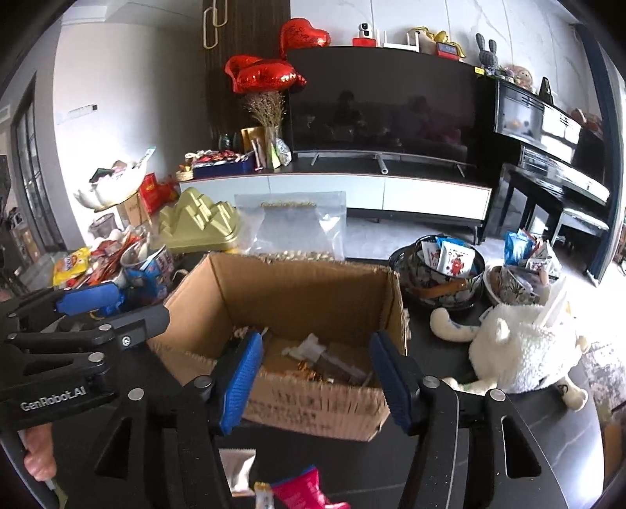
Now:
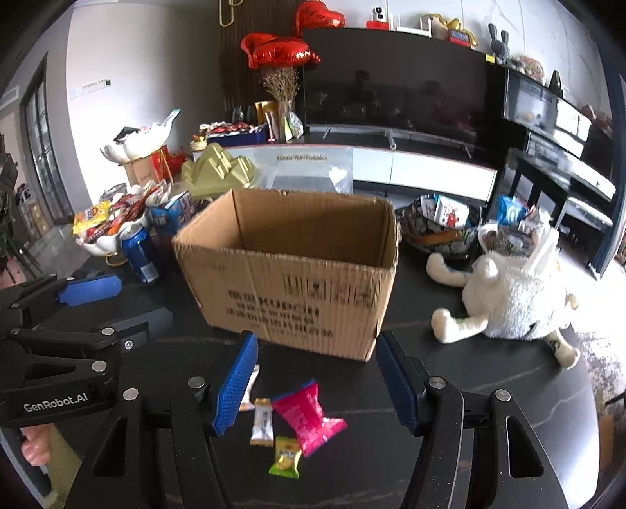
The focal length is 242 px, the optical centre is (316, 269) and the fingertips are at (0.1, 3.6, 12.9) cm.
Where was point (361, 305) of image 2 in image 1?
[363, 414]
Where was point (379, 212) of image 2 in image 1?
[380, 282]
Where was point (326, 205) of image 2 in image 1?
[318, 274]
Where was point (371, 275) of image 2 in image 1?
[375, 396]
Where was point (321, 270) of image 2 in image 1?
[316, 391]
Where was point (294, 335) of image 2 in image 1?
[289, 424]
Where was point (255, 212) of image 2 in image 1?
[238, 280]
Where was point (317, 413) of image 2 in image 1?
[319, 501]
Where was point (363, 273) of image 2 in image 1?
[366, 395]
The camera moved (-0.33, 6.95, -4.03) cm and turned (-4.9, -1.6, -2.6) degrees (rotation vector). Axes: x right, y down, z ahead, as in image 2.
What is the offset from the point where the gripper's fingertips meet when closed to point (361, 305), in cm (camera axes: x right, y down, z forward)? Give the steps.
In image 1: (363, 414)
Lens distortion: too large to triangulate
Depth by eye ≈ 21.3 cm
Right of the camera = (x − centre x) × depth ÷ focal length = (361 − 316) × 21.3 ÷ 242 = 4.0 cm
Down from the camera = (y − centre y) × depth ÷ focal length = (305 − 269) × 21.3 ÷ 242 = 3.2 cm
From the fingertips = (right, down, depth) − fingertips = (4.0, 3.2, 21.3) − (0.1, 3.6, 12.9) = (3.9, -0.4, 8.4) cm
Between the fingers? no
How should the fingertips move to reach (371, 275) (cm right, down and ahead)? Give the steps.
In image 1: (375, 396)
Lens distortion: too large to triangulate
Depth by eye ≈ 18.8 cm
Right of the camera = (x − centre x) × depth ÷ focal length = (371 − 316) × 18.8 ÷ 242 = 4.3 cm
Down from the camera = (y − centre y) × depth ÷ focal length = (275 − 269) × 18.8 ÷ 242 = 0.5 cm
From the fingertips = (right, down, depth) − fingertips = (4.3, 0.5, 18.8) − (0.1, 3.6, 12.9) = (4.2, -3.1, 5.9) cm
Between the fingers? no
